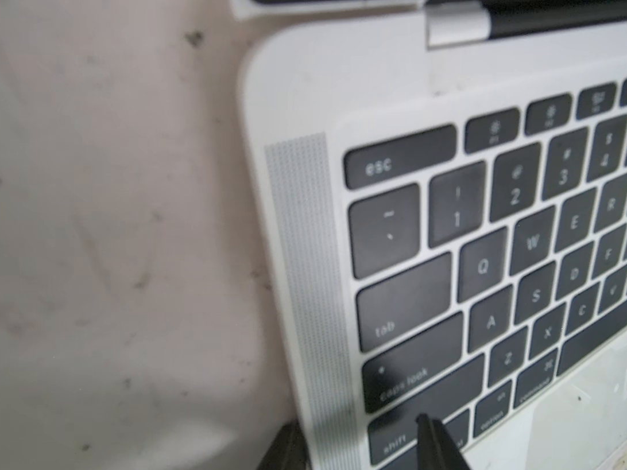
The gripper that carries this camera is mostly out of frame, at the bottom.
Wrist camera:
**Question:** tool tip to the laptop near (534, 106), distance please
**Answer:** Close to 8.5 centimeters.

